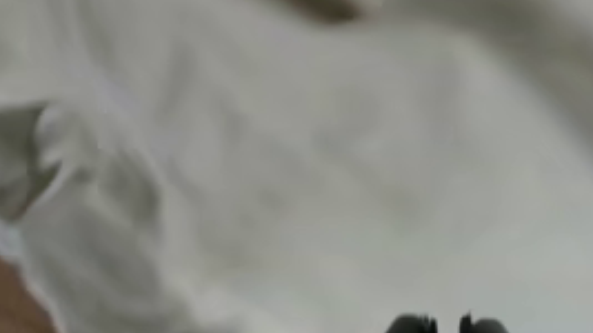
The real-world distance between the surface at (x=89, y=189) and the surface at (x=520, y=61) is approximately 20 cm.
The surface at (x=81, y=163) and the surface at (x=551, y=238) are 20 cm apart.
Of the surface at (x=429, y=63) and the surface at (x=89, y=189), the one farther from the camera is the surface at (x=89, y=189).
The distance separating the surface at (x=87, y=140) and the surface at (x=574, y=105) is roughly 20 cm.
Looking through the camera, the surface at (x=551, y=238) is about 19 cm away.
The distance from the camera to the surface at (x=81, y=163) exceeds that to the surface at (x=520, y=61) by 14 cm.
